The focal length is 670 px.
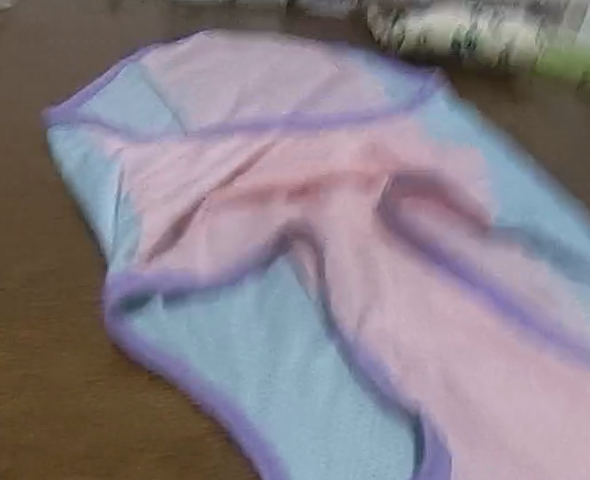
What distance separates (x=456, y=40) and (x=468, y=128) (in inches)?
6.17

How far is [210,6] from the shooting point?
2.243 feet

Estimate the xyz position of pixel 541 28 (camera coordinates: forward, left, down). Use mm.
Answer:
(595, -226, -217)

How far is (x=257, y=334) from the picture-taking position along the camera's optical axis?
252mm

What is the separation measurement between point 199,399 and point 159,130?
8.54 inches

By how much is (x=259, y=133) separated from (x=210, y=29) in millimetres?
258

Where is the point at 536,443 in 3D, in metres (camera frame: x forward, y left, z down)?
(0.222, -0.088, 0.073)

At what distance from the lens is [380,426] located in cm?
22.0

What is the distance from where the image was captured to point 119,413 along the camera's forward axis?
215mm

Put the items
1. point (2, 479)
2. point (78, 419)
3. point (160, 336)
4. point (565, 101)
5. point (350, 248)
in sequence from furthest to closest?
point (565, 101) > point (350, 248) > point (160, 336) > point (78, 419) > point (2, 479)

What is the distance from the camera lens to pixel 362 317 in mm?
266

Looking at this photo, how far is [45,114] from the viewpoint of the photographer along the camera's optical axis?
1.348ft

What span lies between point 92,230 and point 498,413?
199 millimetres

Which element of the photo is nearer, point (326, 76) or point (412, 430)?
point (412, 430)

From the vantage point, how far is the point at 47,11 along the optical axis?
64.0 centimetres

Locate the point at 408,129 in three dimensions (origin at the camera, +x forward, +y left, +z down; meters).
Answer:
(0.441, -0.073, -0.076)

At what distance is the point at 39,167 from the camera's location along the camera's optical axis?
1.153 feet

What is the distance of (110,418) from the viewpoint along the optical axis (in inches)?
8.36

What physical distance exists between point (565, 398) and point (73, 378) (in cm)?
19.0

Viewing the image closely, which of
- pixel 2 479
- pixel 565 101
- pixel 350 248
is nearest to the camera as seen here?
pixel 2 479

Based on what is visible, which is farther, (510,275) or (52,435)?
(510,275)

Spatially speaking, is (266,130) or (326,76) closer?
(266,130)

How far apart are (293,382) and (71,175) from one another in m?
0.183
